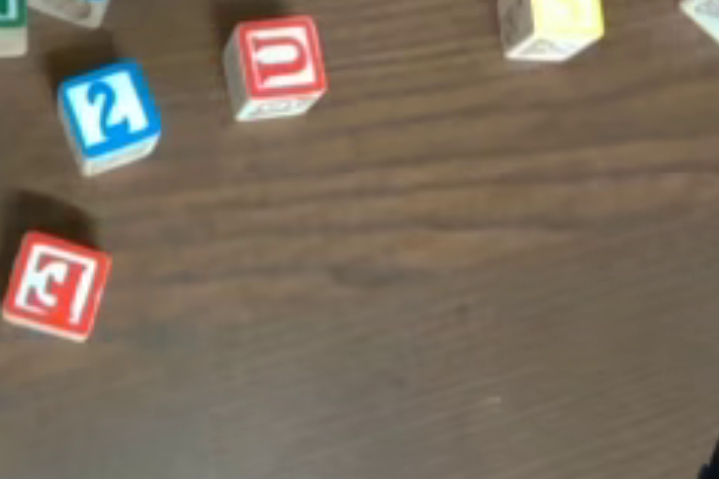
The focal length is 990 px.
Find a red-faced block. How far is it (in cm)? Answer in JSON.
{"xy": [59, 283], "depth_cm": 33.1}
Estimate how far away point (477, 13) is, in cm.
42.1
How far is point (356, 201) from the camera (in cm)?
38.9
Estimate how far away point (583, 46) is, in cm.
40.6
